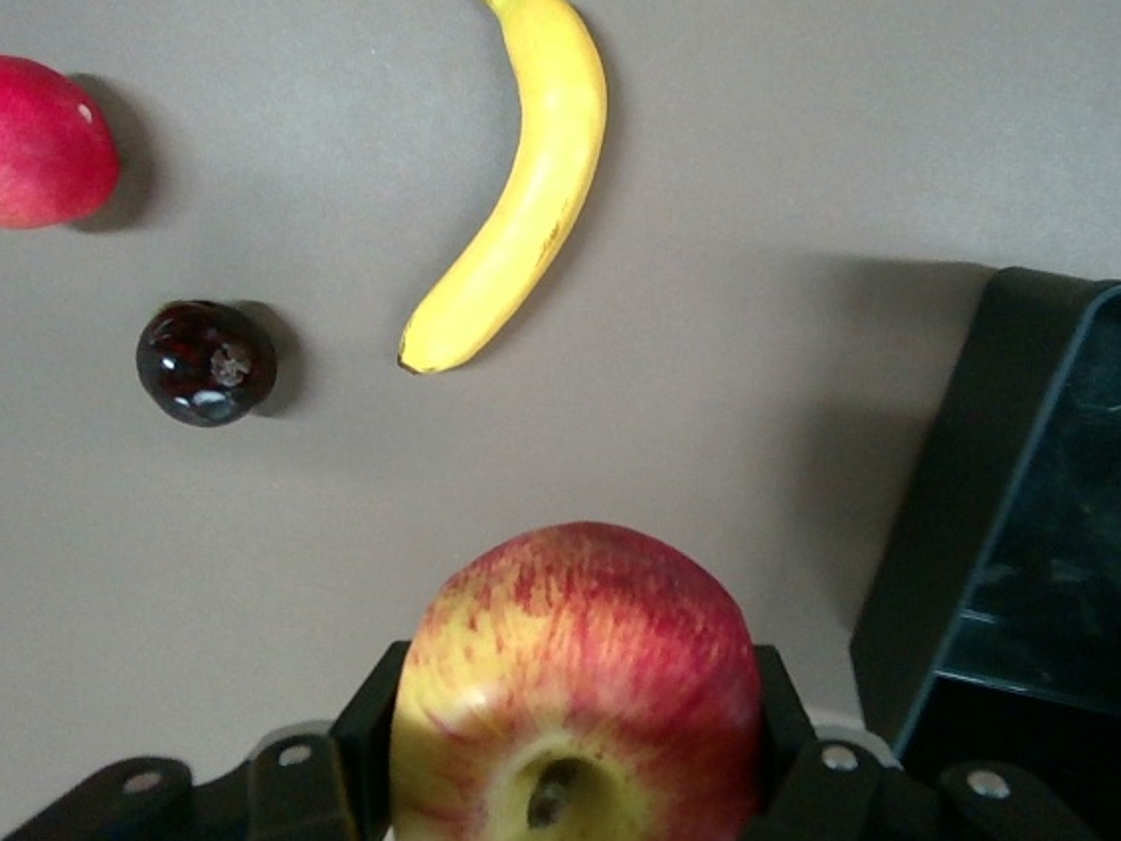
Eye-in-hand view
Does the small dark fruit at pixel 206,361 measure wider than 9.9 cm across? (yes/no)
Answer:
No
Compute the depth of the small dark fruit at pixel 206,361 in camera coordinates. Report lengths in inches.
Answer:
14.0 in
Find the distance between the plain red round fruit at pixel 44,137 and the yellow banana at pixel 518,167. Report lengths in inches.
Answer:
8.1 in
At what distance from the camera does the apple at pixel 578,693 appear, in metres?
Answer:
0.123 m
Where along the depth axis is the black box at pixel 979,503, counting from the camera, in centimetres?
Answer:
29.4 cm
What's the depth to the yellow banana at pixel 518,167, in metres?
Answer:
0.336 m
